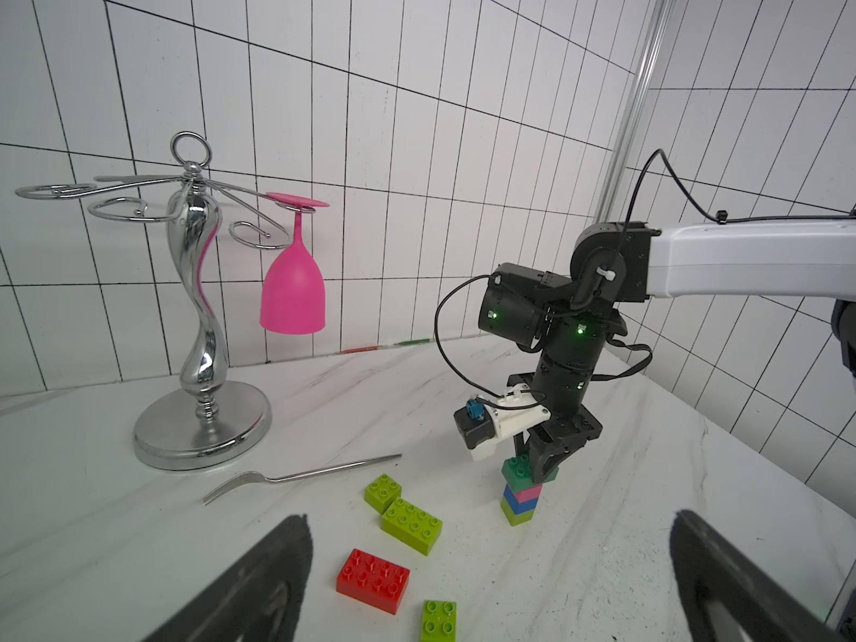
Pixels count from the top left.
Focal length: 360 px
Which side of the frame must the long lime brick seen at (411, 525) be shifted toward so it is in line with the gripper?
right

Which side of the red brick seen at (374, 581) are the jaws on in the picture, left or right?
right

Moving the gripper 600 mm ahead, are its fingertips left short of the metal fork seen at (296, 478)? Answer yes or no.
no

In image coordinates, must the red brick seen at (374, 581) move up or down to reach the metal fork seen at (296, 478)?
up

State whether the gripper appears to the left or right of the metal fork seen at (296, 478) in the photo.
right

